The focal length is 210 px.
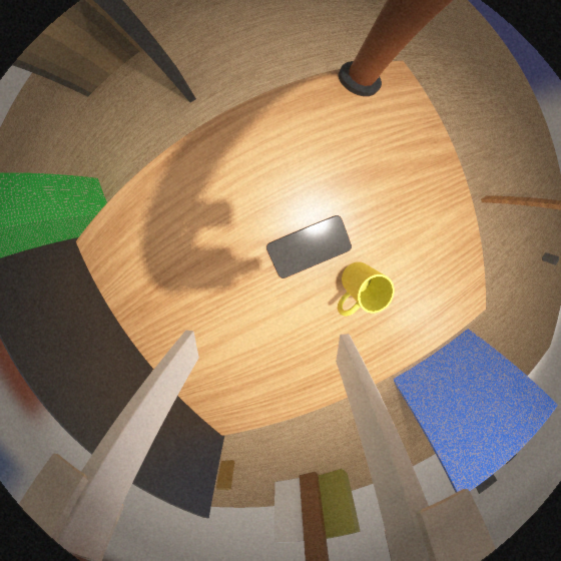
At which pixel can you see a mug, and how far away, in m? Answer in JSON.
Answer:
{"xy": [371, 293], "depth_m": 0.385}

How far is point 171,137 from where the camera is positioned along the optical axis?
1.01 meters

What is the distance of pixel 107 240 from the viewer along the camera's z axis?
375 mm

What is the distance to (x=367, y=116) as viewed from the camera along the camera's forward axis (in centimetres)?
31.2

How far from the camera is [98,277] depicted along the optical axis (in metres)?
0.40

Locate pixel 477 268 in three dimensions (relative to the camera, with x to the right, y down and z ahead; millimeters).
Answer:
(529, -31, 404)

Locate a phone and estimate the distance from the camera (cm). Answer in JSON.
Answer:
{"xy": [309, 246], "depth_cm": 38.1}

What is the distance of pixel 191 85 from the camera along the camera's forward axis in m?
0.89

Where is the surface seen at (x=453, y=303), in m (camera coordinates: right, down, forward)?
(0.451, 0.059, 0.430)

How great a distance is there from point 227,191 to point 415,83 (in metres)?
0.51

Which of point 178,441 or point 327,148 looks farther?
point 178,441

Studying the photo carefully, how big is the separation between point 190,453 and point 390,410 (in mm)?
2046

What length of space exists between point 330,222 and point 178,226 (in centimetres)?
28.5

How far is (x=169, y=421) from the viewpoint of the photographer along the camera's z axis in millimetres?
419

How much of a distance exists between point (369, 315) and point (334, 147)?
346mm

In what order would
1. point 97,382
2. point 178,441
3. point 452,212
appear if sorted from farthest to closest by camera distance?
point 178,441 > point 452,212 > point 97,382

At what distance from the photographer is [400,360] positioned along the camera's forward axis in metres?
0.47

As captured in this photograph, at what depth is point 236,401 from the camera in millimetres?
503
